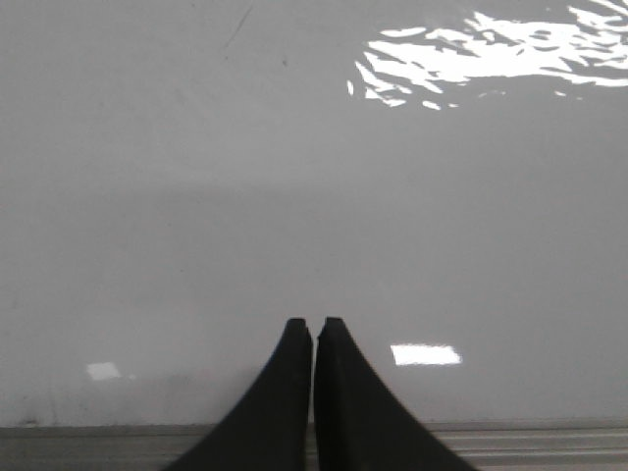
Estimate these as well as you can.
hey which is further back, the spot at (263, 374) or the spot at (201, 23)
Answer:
the spot at (201, 23)
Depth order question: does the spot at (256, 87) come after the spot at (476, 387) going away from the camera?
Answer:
yep
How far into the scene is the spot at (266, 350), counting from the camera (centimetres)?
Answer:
15.5 cm
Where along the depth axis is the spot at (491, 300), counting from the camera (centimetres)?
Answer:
15.2 cm
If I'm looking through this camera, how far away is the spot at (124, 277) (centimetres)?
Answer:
16.2 cm
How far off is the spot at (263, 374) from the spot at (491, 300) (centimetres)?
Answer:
9.2 cm
